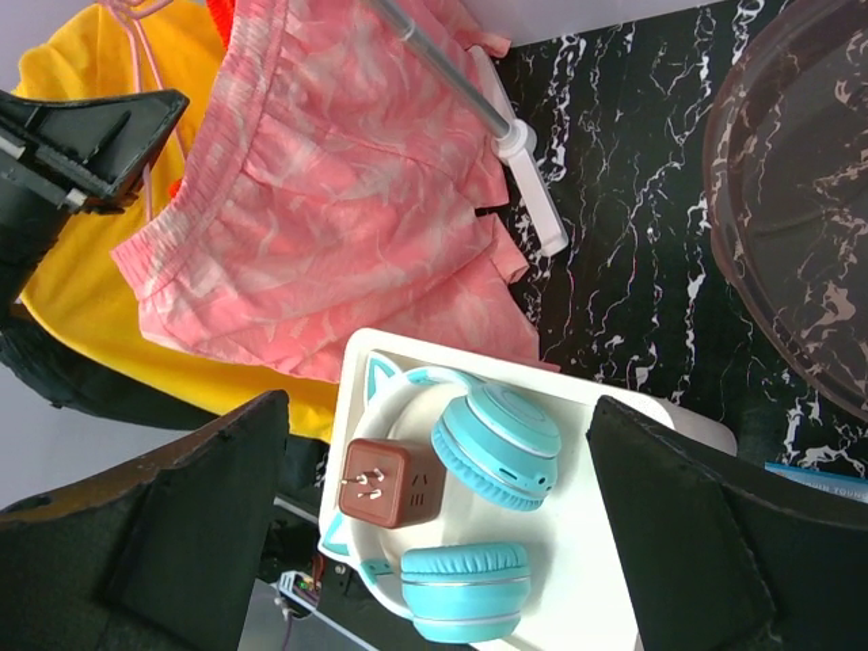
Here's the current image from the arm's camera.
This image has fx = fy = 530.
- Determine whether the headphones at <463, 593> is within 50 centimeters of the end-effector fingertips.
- Yes.
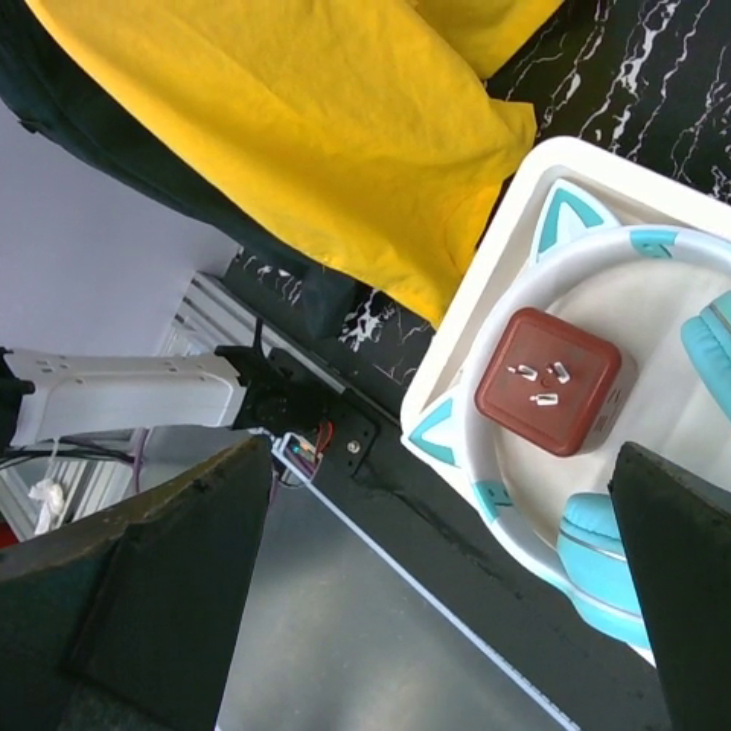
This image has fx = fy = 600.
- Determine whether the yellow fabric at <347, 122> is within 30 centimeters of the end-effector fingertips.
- No.
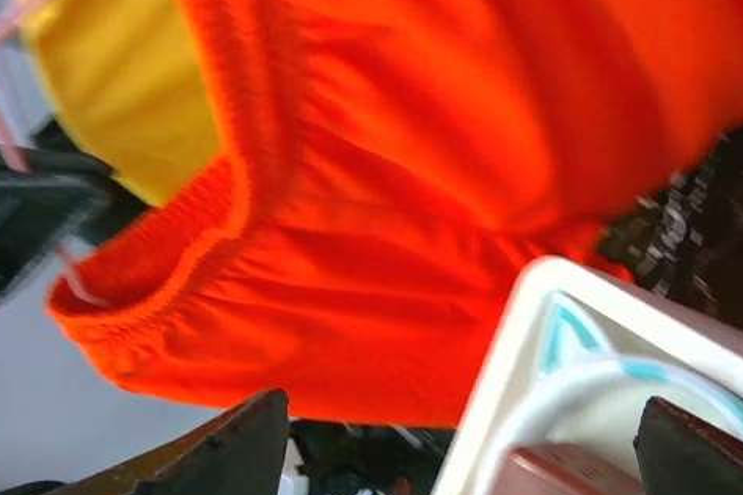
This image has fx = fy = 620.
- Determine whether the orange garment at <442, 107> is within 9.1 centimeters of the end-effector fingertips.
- No.
